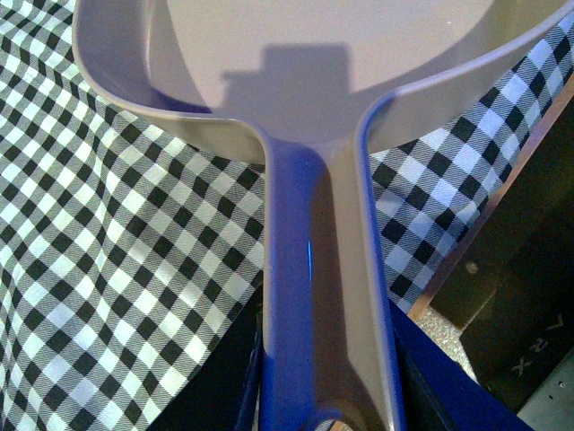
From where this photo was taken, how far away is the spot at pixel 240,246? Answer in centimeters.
19.0 centimeters
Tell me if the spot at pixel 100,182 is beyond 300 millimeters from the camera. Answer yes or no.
no
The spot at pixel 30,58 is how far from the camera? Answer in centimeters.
25.5 centimeters
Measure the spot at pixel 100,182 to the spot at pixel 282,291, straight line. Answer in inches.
7.3 inches
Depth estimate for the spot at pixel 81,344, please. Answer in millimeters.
207 millimeters
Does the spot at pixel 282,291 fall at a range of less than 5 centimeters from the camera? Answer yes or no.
no
